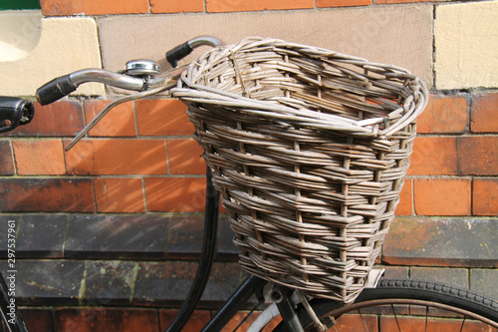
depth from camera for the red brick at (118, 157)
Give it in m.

1.68 meters.

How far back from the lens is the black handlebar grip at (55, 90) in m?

1.13 meters.

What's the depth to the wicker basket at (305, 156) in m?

0.98 meters.

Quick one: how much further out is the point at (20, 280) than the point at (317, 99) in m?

0.38 meters.

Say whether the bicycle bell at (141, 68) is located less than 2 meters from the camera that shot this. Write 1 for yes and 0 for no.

1

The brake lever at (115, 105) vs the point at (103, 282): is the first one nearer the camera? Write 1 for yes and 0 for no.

1

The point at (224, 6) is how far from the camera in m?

1.58 meters.

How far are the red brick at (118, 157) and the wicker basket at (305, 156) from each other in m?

0.80 meters.

